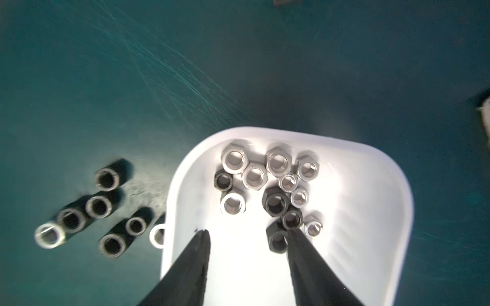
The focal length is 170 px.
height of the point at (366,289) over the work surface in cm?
4.5 cm

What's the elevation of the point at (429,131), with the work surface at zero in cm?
0.0 cm

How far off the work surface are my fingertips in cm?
8.1 cm

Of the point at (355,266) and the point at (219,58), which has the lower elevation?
the point at (219,58)

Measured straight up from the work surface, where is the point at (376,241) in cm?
4.2 cm

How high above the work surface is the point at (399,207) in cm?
5.4 cm

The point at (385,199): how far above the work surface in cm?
4.4 cm

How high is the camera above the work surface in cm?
16.8 cm

